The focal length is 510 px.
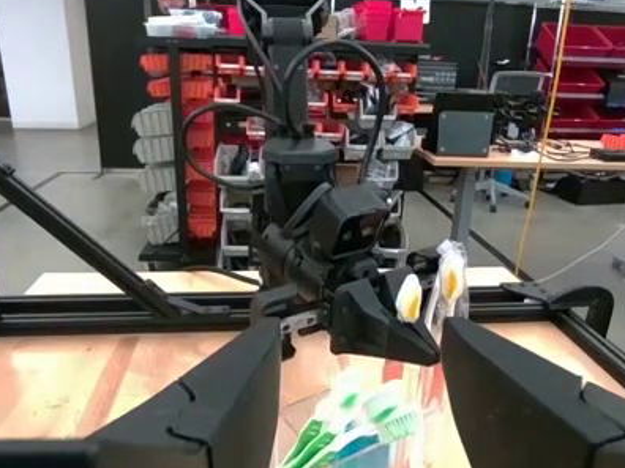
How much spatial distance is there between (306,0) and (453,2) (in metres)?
4.777

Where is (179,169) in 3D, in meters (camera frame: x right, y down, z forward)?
(-0.660, -0.319, 2.540)

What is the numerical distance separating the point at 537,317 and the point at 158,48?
2307 millimetres

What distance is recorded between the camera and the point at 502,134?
2.542 m

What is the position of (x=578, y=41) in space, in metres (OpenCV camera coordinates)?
(2.415, -1.746, 4.666)

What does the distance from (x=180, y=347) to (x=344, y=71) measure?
1.730 m

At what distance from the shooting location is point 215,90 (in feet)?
7.957

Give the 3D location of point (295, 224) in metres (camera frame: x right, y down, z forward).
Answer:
(-0.014, -0.007, 0.420)

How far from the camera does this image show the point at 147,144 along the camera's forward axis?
2.582 m

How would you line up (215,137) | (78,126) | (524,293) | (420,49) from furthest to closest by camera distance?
(78,126) → (215,137) → (420,49) → (524,293)

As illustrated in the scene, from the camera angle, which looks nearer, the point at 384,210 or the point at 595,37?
the point at 384,210

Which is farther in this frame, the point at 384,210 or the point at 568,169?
the point at 568,169

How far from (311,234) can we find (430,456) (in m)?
0.219

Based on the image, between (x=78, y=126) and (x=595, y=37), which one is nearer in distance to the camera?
(x=595, y=37)

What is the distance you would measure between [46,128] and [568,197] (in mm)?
4964

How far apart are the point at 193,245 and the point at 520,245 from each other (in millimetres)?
2095

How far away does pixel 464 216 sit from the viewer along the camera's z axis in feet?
8.351

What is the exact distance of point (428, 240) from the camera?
10.735ft

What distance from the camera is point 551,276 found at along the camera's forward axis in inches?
114.89

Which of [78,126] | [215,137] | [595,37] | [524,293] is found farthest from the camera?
[78,126]

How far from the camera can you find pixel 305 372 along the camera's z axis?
54.6cm

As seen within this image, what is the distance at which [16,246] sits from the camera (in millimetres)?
2922

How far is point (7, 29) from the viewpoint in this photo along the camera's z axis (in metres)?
4.769
